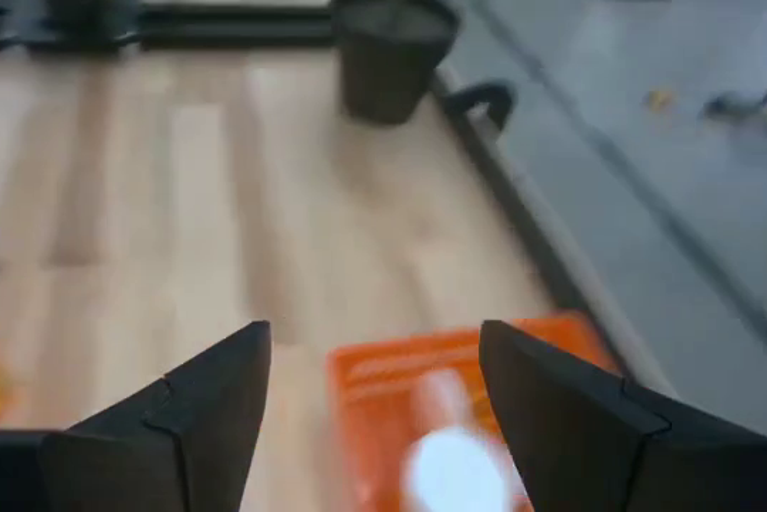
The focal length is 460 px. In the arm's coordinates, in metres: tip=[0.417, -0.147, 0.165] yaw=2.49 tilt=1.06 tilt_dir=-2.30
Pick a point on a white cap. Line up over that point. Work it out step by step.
White cap: at (452, 470)
Spot straight below the gripper: (304, 505)
Offset right in the picture ≈ 0.058 m
Offset up in the picture ≈ 0.003 m
Picture right, in the arm's axes = (cos(yaw), sin(yaw)) = (cos(2.49), sin(2.49)) = (-0.795, 0.606)
Picture up, in the arm's axes = (-sin(yaw), cos(yaw)) = (-0.606, -0.795)
Move = offset right * picture right + offset up * picture up = 0.058 * (-0.795, 0.606) + 0.003 * (-0.606, -0.795) = (-0.048, 0.033) m
Goal = tip + move = (0.417, -0.147) + (-0.048, 0.033) = (0.369, -0.114) m
Length of the move = sqrt((-0.048)^2 + 0.033^2) = 0.058 m
Already lined up (within 0.02 m)? 0.058 >= 0.02, so no
